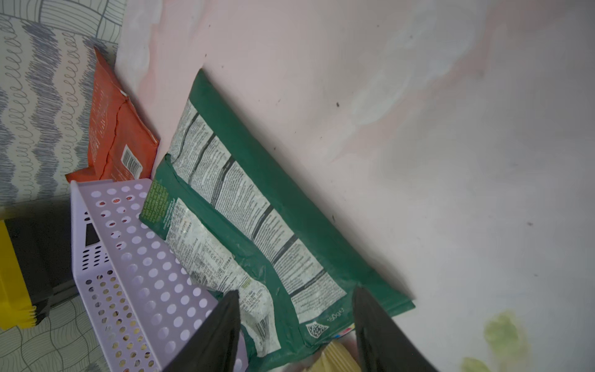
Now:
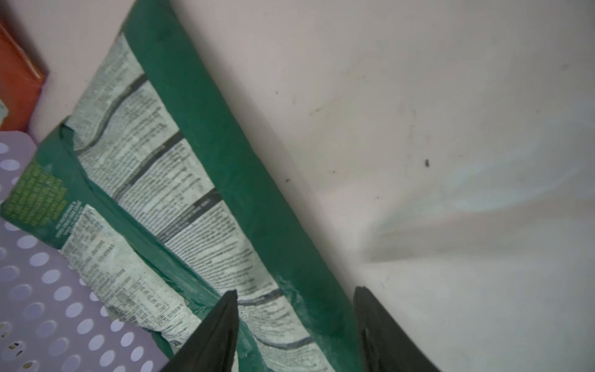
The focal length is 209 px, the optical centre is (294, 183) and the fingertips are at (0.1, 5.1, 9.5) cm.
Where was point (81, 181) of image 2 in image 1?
[174, 180]
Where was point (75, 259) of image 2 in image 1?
[172, 242]
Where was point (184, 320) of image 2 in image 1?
[233, 270]
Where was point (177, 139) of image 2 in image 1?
[213, 137]
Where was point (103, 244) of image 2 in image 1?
[186, 223]
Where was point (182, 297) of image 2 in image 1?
[230, 252]
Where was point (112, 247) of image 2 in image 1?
[190, 224]
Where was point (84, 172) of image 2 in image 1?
[175, 172]
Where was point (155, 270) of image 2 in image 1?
[213, 233]
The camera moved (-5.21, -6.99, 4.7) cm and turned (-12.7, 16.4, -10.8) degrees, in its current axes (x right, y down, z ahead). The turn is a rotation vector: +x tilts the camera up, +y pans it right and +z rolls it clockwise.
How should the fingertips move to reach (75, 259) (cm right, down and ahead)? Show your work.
Match in image 1: (172, 242)
Lens distortion: small
Without the rotation = (172, 242) rotated by (12.7, -16.4, 10.8) degrees = (71, 167)
Disparity in y = 167 - 259 = -92 px
Pixels from centre = 167 - 183 = -16 px
Depth = (focal length · move down - pixels from centre · move ahead) / disparity = (209 · (-6.99) - (-16) · 4.7) / (-92) = (-1460.91 - (-75.2)) / (-92) = -1385.71 / (-92) = 15.1 cm
Right of the camera ≈ -15.9 cm
Down from the camera ≈ 5.2 cm
Offset = (right, down, depth) - fingertips = (-15.9, 5.2, 15.1) - (0.1, 5.1, 9.5) = (-16.0, 0.1, 5.6) cm
If I closed now, would that point be between the fingertips? no
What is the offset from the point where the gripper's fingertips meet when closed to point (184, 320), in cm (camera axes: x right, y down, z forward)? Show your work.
Match in image 1: (233, 270)
Lens distortion: small
Without the rotation = (233, 270) rotated by (12.7, -16.4, 10.8) degrees = (154, 208)
Disparity in y = 208 - 320 = -112 px
Pixels from centre = 208 - 183 = 25 px
Depth = (focal length · move down - pixels from centre · move ahead) / disparity = (209 · (-6.99) - 25 · 4.7) / (-112) = (-1460.91 - 117.5) / (-112) = -1578.41 / (-112) = 14.1 cm
Right of the camera ≈ -7.4 cm
Down from the camera ≈ 8.7 cm
Offset = (right, down, depth) - fingertips = (-7.4, 8.7, 14.1) - (0.1, 5.1, 9.5) = (-7.5, 3.6, 4.6) cm
If I closed now, would that point be between the fingertips? no
